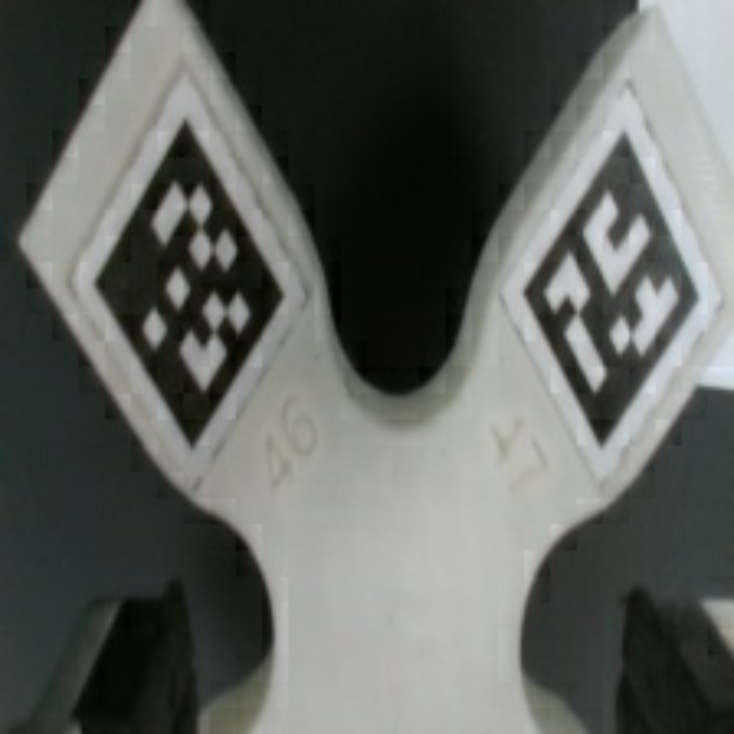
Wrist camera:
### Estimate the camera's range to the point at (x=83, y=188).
75 millimetres

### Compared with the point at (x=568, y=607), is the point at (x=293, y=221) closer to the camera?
yes

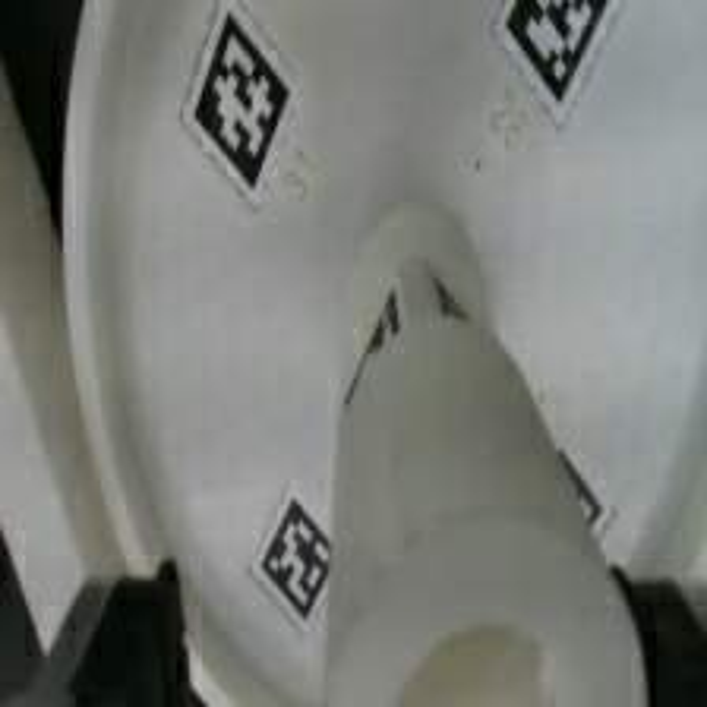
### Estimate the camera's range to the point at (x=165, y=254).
156 millimetres

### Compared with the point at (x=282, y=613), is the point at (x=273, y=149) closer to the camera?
yes

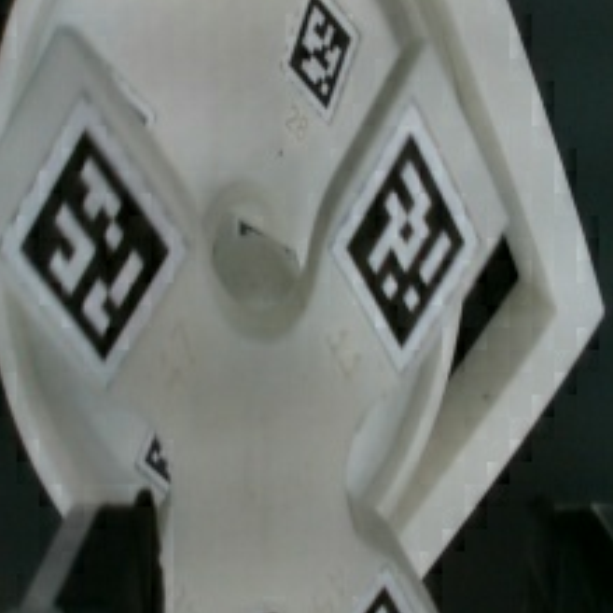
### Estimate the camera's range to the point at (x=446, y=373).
212 millimetres

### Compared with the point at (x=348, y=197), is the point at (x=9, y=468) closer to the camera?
no

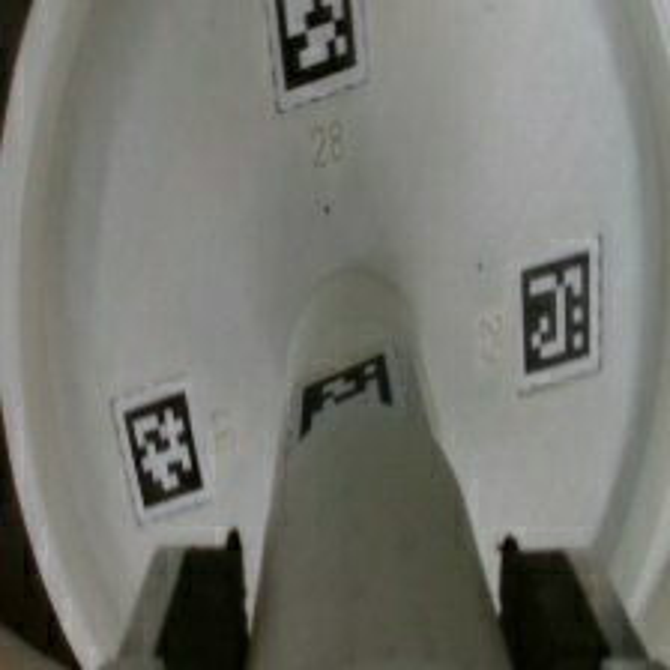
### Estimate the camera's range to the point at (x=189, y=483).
157 millimetres

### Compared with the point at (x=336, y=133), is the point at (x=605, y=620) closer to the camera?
yes

